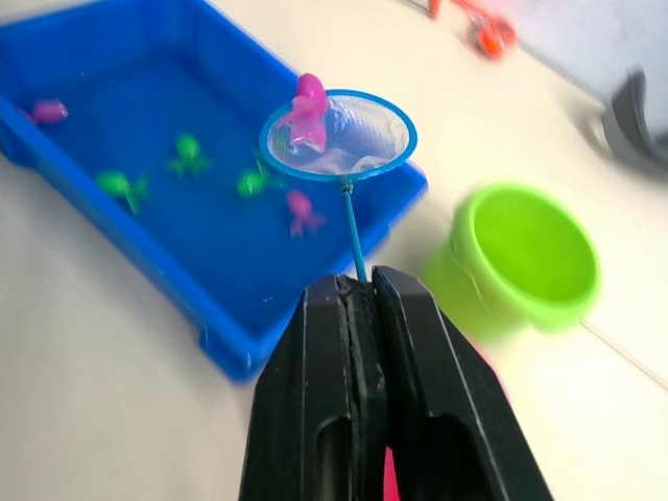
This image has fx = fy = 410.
Work out how far the pink fish at (307, 112) is from the camera's viewpoint.
=> about 20 centimeters
Work out how far pixel (354, 342) is from the camera's viewpoint.
=> about 7 centimeters
Work out how far pixel (201, 313) is from the camera's viewpoint.
=> about 23 centimeters
